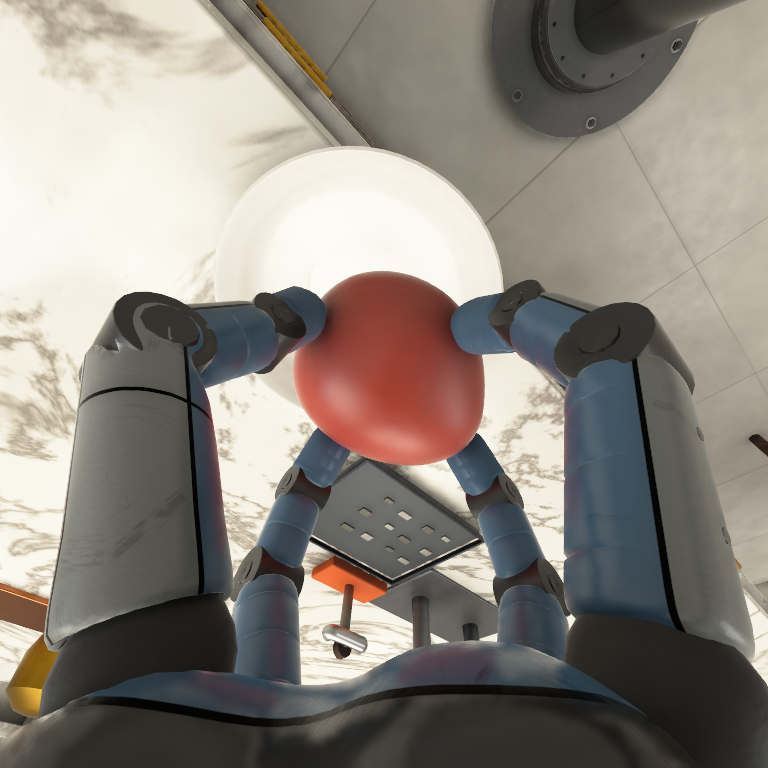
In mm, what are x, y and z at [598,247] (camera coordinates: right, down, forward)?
(705, -449, 1178)

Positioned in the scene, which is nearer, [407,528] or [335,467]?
[335,467]

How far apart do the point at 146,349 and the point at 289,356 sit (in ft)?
0.936

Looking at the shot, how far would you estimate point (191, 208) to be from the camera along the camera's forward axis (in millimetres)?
290

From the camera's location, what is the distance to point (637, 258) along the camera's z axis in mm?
1193

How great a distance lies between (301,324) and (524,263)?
128.5 centimetres

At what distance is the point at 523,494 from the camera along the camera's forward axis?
0.472m

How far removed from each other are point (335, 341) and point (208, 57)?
0.257 meters

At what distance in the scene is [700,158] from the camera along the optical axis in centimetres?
103.0

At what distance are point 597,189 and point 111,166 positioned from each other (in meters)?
1.250

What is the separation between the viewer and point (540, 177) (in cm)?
107.3

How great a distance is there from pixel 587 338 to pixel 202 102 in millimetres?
311

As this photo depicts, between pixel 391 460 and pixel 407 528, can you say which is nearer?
pixel 391 460

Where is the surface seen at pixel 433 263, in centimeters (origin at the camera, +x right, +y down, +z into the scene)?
(4.1, -9.9, 29.4)

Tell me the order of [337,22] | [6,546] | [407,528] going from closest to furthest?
[407,528] → [6,546] → [337,22]

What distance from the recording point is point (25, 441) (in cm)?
45.5

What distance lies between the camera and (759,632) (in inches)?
26.14

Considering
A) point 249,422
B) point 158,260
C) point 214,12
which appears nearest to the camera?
point 214,12

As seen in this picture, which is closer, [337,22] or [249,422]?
[249,422]

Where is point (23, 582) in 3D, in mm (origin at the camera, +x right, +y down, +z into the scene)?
(-679, 374, 675)

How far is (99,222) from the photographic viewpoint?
300 millimetres

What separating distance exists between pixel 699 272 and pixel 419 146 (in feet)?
3.363

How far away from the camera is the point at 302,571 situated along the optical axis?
0.125 m
